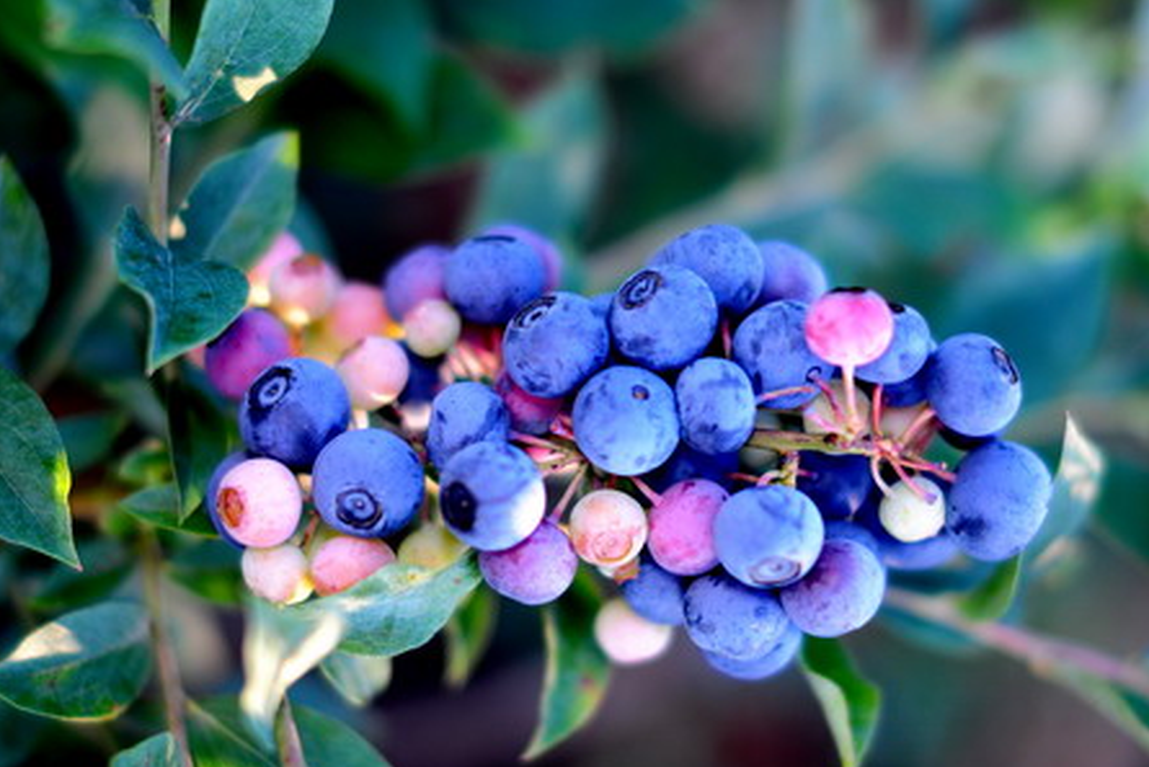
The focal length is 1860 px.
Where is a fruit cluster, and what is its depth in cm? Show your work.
Position in the image: (631, 427)
Edges: (213, 380), (1049, 481)
Apparent span = √((1049 − 213)² + (481 − 380)²) = 842 px
Physical span ≈ 10.5 cm
Distance = focal length × physical span ÷ apparent span = 1860 × 10.5 ÷ 842 = 23.2 cm
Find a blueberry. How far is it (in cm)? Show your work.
Position in the image: (997, 499)
Edges: (977, 559), (1018, 445)
Apparent span = √((1018 − 977)² + (559 − 445)²) = 121 px
Physical span ≈ 1.5 cm
Distance = focal length × physical span ÷ apparent span = 1860 × 1.5 ÷ 121 = 23.1 cm
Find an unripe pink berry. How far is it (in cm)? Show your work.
Position in the image: (259, 502)
Edges: (238, 466), (280, 543)
Apparent span = √((280 − 238)² + (543 − 466)²) = 88 px
Physical span ≈ 1.1 cm
Distance = focal length × physical span ÷ apparent span = 1860 × 1.1 ÷ 88 = 23.3 cm
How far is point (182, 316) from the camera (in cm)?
22.4
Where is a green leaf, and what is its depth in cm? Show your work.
Position in the image: (396, 605)
Edges: (287, 613), (478, 579)
Apparent span = √((478 − 287)² + (613 − 579)²) = 194 px
Physical span ≈ 2.3 cm
Distance = focal length × physical span ÷ apparent span = 1860 × 2.3 ÷ 194 = 22.1 cm
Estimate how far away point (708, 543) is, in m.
0.227
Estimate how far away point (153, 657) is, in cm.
26.8
